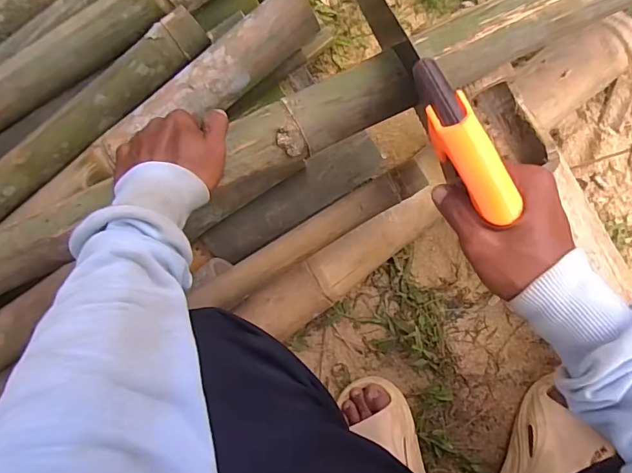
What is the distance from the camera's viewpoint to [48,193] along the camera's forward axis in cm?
54.9

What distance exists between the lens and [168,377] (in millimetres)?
320

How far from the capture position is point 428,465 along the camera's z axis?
0.617 m

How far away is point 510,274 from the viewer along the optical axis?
0.288m

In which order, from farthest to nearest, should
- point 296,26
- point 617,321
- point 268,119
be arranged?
1. point 296,26
2. point 268,119
3. point 617,321

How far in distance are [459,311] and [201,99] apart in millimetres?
428

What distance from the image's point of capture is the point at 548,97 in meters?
0.545

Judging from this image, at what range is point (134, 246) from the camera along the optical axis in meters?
0.337

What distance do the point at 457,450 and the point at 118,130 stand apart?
60.0 cm

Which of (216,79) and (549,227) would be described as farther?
(216,79)

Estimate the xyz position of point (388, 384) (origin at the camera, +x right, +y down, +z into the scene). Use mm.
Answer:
(102, 206, 625)

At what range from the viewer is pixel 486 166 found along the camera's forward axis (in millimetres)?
300

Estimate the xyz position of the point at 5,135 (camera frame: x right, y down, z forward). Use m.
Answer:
(-0.419, -0.137, 0.632)

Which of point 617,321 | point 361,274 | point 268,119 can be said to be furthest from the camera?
point 361,274

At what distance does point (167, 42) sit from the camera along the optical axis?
1.717ft

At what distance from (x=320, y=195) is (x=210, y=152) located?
7.46 inches

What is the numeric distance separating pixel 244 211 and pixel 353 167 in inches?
5.78

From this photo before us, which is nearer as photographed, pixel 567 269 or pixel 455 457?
pixel 567 269

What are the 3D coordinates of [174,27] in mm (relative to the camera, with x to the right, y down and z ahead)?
(-160, -239, 525)

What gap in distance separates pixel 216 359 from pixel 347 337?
1.112 ft

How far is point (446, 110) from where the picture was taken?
0.323 meters

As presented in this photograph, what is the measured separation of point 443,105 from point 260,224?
0.306 m

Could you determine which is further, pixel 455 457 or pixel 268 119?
pixel 455 457
